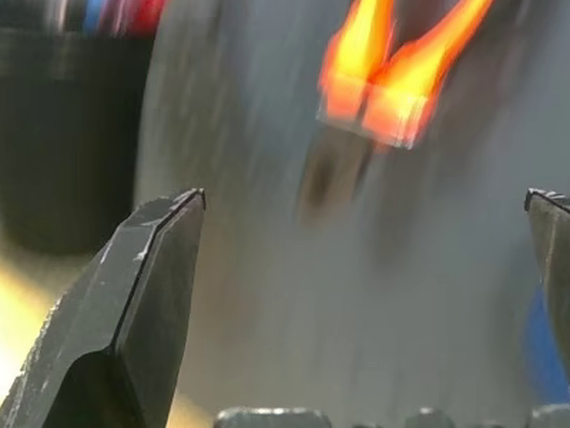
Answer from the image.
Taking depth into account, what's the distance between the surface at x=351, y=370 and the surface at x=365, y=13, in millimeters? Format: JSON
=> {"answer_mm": 185}
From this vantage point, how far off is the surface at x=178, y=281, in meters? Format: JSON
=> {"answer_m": 0.11}
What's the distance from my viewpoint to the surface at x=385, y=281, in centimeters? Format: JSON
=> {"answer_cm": 27}
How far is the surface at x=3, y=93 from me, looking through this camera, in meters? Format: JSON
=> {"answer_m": 0.23}
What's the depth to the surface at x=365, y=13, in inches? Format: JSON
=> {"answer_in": 8}
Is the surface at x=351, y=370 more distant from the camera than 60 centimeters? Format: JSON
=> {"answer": false}
